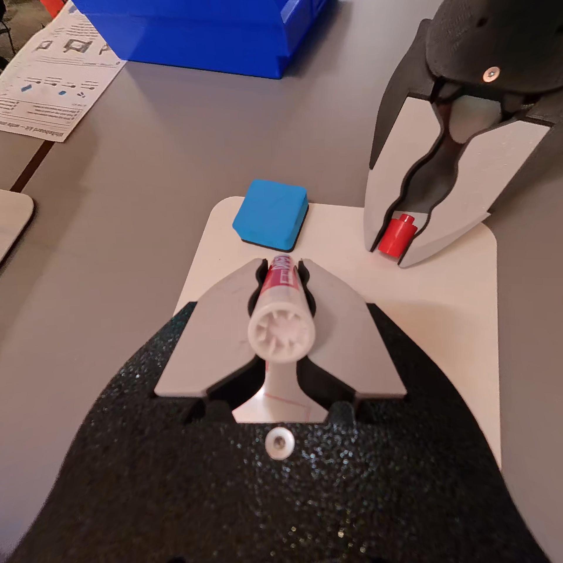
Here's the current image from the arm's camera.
Tell me how far into the scene pixel (253, 108) sits, measured from the camera.
0.263 m.
Along the viewing direction, how far away is pixel (333, 102)?
0.245 m.
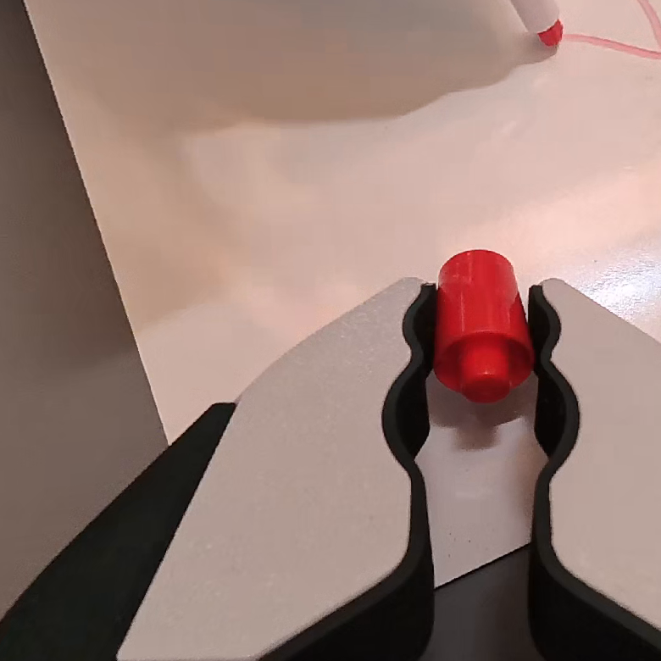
Tell me how far into the scene pixel (201, 186) sits, measured from the camera.
0.173 m.
Along the viewing direction, how far away is pixel (469, 366)?
0.115 m.
